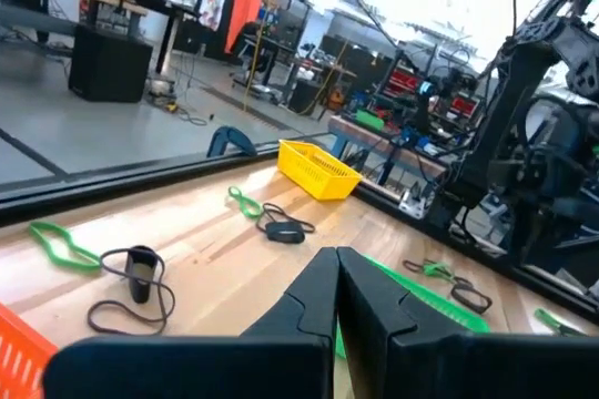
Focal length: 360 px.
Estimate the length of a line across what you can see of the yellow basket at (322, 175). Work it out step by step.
Real size ≈ 16.2 cm
Edge pixels: (280, 147), (348, 193)
Size in the image = √((348 − 280)² + (193 − 147)²) = 82 px
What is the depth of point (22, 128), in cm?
229.5
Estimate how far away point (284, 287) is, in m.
0.39
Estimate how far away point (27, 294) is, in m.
0.26
